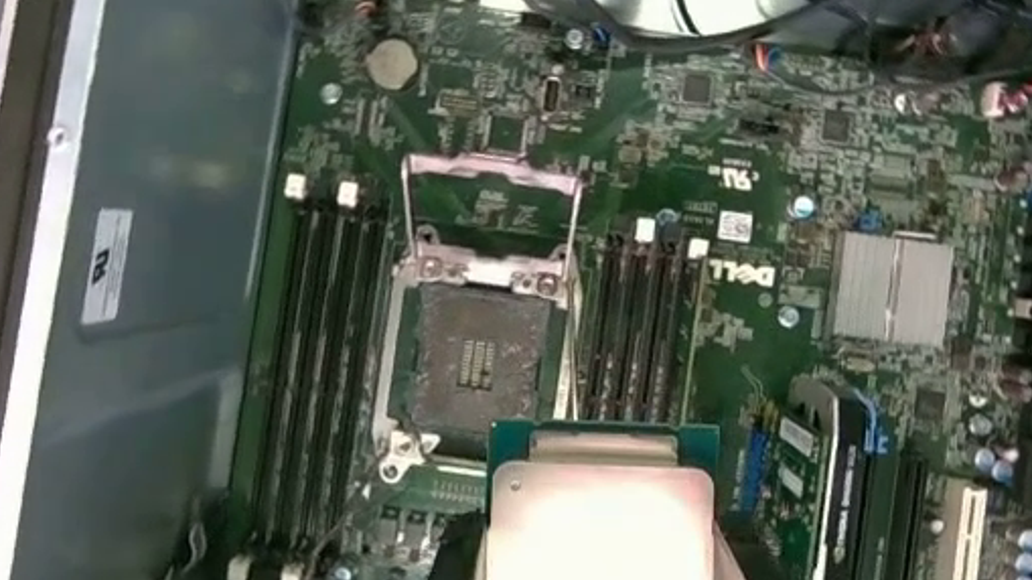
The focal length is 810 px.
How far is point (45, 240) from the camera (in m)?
0.173
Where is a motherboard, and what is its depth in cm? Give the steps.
Location: (532, 222)
Edges: (257, 300), (1030, 390)
Apparent span = sqrt((1030 - 257)^2 + (390 - 300)^2) = 778 px
True span: about 30.8 cm
Depth = focal length * true span / apparent span = 810 * 30.8 / 778 = 32.1 cm
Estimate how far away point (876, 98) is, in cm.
32.7
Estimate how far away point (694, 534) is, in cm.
14.9
